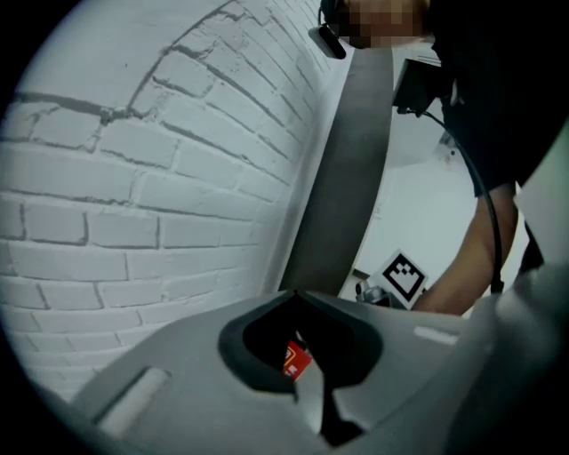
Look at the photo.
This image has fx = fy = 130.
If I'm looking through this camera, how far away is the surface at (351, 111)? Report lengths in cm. 38.2 centimetres
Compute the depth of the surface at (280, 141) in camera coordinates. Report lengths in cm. 30.9 centimetres
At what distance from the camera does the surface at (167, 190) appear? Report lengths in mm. 162 millimetres
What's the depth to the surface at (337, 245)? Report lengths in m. 0.379 metres
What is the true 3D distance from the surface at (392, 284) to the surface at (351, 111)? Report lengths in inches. 22.4 inches
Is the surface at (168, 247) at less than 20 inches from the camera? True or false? True
